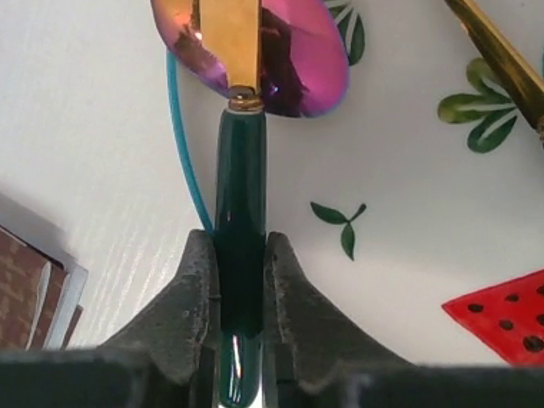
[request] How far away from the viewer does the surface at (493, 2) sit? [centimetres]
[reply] 13.0cm
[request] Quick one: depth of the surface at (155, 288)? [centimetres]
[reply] 18.6cm
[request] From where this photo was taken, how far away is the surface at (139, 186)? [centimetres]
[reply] 17.5cm
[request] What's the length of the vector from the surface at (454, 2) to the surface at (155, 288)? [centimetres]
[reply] 12.4cm
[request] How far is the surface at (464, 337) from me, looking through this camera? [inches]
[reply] 6.2in
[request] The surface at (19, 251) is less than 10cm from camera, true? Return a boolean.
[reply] False
